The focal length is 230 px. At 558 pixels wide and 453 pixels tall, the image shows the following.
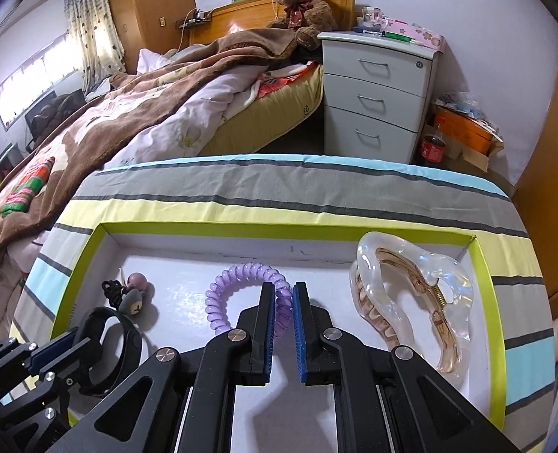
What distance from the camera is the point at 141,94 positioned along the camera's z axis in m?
0.81

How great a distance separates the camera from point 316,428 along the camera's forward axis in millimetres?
82

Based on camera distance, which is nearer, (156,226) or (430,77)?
(156,226)

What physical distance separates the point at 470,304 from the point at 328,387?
8.2cm

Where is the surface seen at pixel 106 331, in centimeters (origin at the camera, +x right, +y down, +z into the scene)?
(-12.6, 7.5, 12.0)

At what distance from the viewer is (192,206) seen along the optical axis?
0.626ft

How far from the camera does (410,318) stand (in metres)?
0.11

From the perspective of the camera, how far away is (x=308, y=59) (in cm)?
75.8

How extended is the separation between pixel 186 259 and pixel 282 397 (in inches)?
4.33

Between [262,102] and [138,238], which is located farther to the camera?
[262,102]

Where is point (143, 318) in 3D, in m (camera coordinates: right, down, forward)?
(-0.092, 0.061, 0.128)

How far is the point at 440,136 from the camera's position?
2.270 feet

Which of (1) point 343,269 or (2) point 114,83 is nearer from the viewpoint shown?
(1) point 343,269

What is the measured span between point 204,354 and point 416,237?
0.12 metres

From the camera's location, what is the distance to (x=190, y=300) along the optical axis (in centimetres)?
13.5

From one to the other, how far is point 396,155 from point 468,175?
0.68 meters

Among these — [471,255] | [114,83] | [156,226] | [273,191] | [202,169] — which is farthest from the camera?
[114,83]

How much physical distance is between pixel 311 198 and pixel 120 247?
16.8cm

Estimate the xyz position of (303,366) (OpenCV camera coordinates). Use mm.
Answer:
(8, 46, 66)

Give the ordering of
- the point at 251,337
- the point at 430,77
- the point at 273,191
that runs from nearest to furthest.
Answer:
the point at 251,337 < the point at 273,191 < the point at 430,77

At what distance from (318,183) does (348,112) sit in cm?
74.7

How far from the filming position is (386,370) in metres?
0.06

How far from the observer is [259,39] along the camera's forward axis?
70.7 centimetres
